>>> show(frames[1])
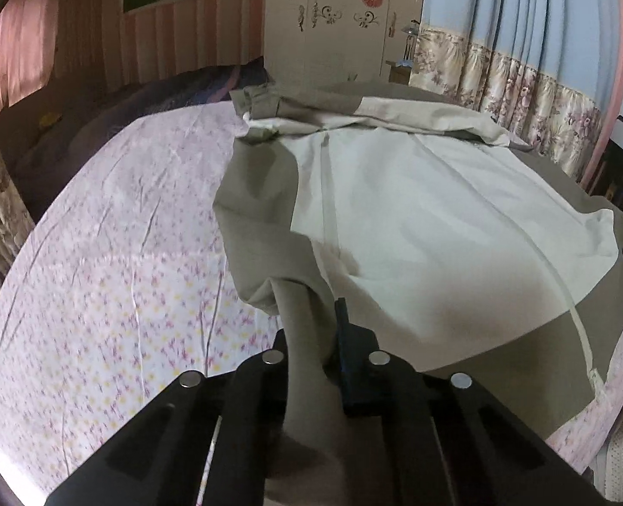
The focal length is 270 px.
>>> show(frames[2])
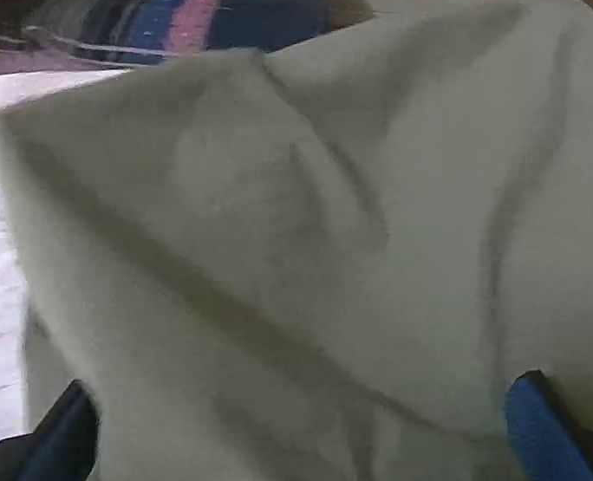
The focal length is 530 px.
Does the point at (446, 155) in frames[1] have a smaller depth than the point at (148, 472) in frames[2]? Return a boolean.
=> false
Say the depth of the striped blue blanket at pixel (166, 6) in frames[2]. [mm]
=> 1111
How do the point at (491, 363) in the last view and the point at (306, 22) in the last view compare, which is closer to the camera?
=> point at (491, 363) in the last view
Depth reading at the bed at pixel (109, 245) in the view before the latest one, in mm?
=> 200
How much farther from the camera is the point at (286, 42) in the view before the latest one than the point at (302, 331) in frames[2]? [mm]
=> 1806
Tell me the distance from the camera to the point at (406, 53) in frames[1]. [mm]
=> 2022
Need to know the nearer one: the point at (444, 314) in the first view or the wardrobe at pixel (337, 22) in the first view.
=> point at (444, 314) in the first view
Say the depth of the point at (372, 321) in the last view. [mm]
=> 137
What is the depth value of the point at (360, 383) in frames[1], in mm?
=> 70
